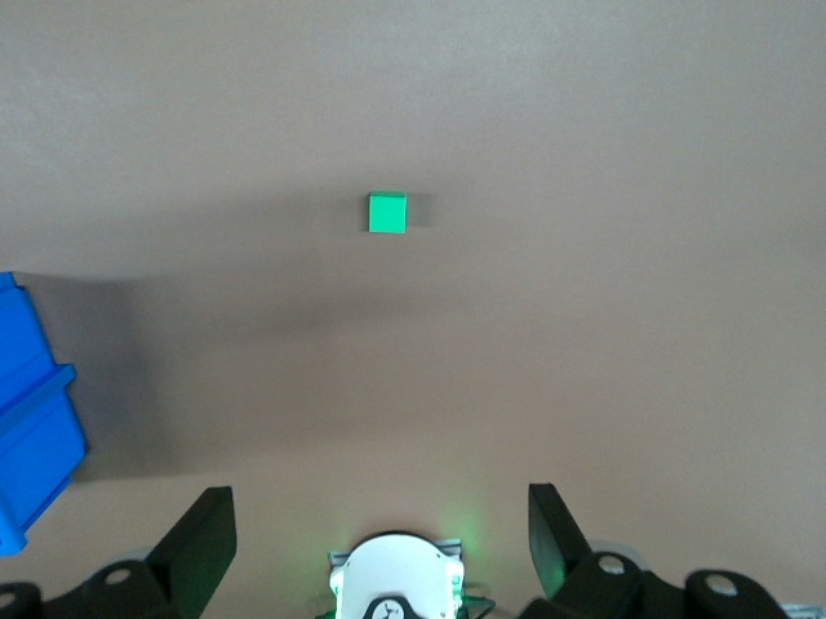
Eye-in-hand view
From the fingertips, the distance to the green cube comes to 36 centimeters.
